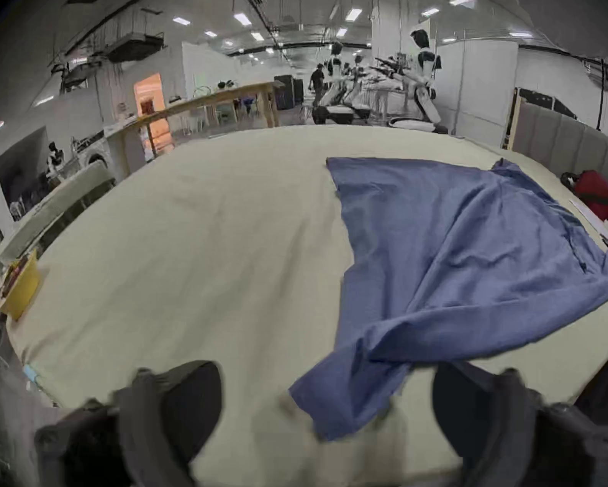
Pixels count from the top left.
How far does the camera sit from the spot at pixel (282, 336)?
Roughly 15.7 centimetres
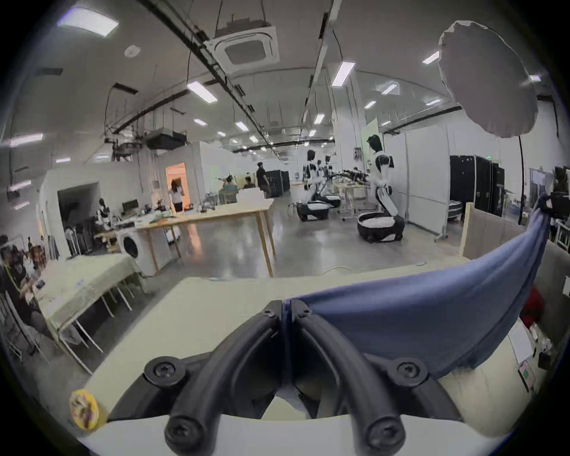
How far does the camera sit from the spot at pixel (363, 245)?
Roughly 229.1 centimetres
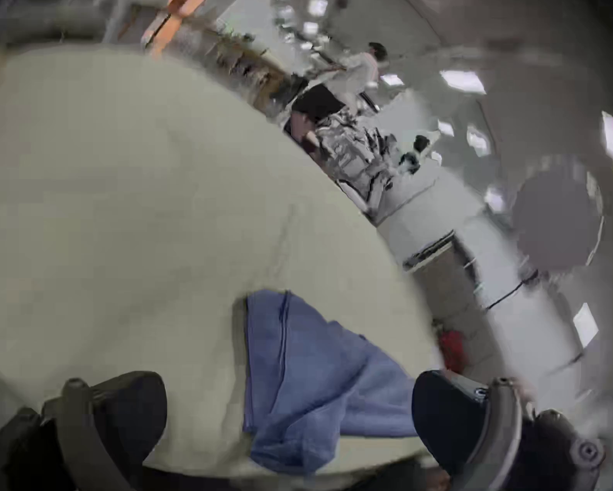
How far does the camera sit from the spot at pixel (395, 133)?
Roughly 531.1 centimetres
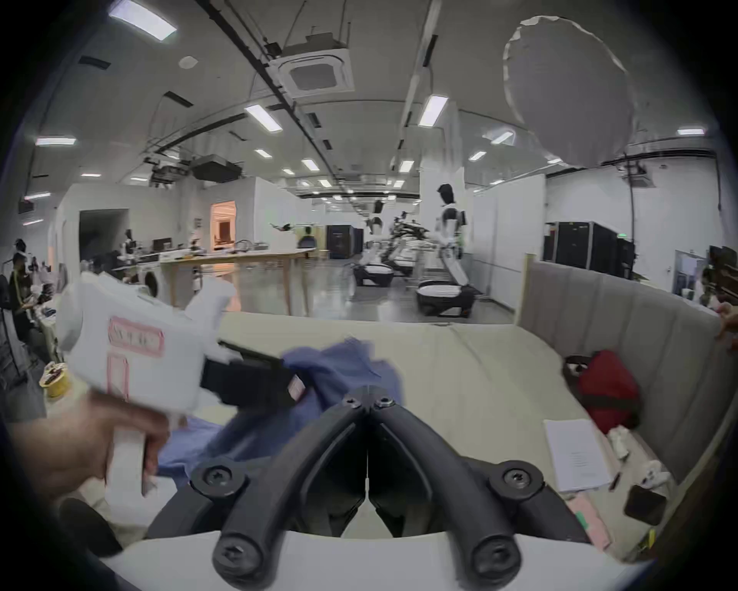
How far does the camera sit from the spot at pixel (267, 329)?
Roughly 94.1 centimetres
